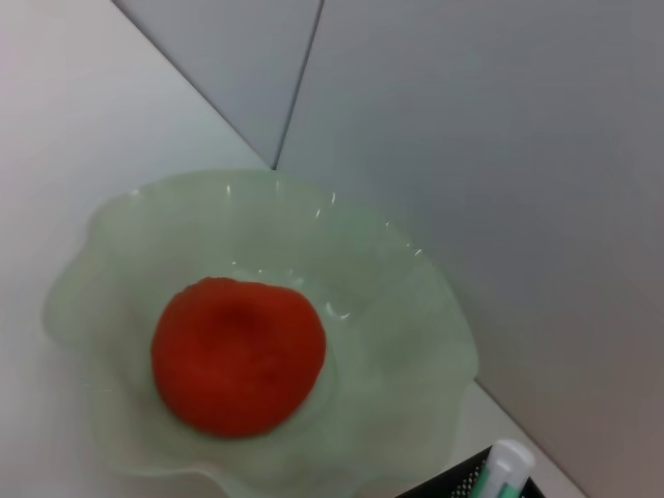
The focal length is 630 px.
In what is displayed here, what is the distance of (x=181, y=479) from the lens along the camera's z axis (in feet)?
0.989

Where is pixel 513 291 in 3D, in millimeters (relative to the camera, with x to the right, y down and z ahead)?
(98, 23, 354)

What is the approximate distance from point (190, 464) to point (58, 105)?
11.71 inches

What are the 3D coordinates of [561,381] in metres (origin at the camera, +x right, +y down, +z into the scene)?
(0.124, 0.073, 0.351)

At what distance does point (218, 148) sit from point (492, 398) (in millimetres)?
271

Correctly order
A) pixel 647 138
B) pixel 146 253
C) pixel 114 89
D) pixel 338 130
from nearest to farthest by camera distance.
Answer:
pixel 647 138 < pixel 146 253 < pixel 338 130 < pixel 114 89

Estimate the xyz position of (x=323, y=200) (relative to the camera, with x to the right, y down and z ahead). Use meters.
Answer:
(-0.010, -0.031, 0.393)

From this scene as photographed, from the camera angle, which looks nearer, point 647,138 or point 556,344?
point 647,138

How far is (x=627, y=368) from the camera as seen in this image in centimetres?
31.9

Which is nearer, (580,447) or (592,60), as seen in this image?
(592,60)

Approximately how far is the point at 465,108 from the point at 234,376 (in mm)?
185

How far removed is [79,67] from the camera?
0.506 meters

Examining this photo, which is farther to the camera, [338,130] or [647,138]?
[338,130]

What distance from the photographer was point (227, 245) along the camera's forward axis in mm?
383

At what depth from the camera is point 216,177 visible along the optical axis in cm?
37.3

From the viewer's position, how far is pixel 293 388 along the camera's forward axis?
0.310 meters

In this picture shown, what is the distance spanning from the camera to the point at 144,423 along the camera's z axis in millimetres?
315

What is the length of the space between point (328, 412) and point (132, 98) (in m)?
0.303

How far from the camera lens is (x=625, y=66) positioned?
27.5 cm

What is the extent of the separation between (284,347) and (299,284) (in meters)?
0.101

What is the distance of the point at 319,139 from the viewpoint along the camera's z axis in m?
0.437

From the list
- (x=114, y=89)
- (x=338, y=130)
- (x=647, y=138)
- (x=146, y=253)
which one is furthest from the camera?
(x=114, y=89)

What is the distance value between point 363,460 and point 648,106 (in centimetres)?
21.5
